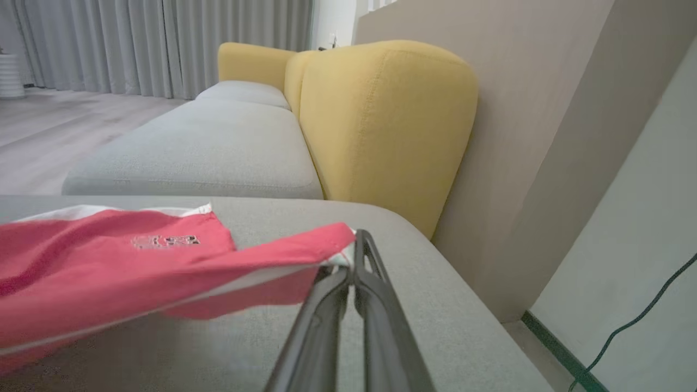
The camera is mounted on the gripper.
Q: Distance of the yellow backrest near <381, 125> relative to the spot at pixel <436, 198>? No need to be exact. Write numbers in words.
A: Twenty-six centimetres.
Q: Distance of the spot at pixel <264, 73> relative to the spot at pixel <136, 136>? No need to be exact. Write numbers in words.
A: Two hundred fifteen centimetres.
Q: Distance of the spot at pixel <638, 247> relative to the spot at pixel <562, 212>? No need to be exact. Write numbers in words.
A: Seventeen centimetres.
Q: Distance of the spot at pixel <84, 147> relative to the spot at pixel <649, 221>? No need to be exact. Write numbers in words.
A: Two hundred forty centimetres.
Q: Tell me the distance from the camera to the spot at pixel <264, 73>. No need to be exact. Write numbers in words.
A: Two hundred fifty centimetres.
Q: Find the distance between the yellow backrest near <381, 125> and the camera. No need to be exact. Write numbers in words.
A: Fifty-nine centimetres.
Q: Given the spot at pixel <136, 136> and the spot at pixel <649, 221>, return the one farther from the camera.
A: The spot at pixel <136, 136>.
Q: Is the spot at pixel <84, 147> or is the spot at pixel <638, 247> the farther one from the camera?
A: The spot at pixel <84, 147>.
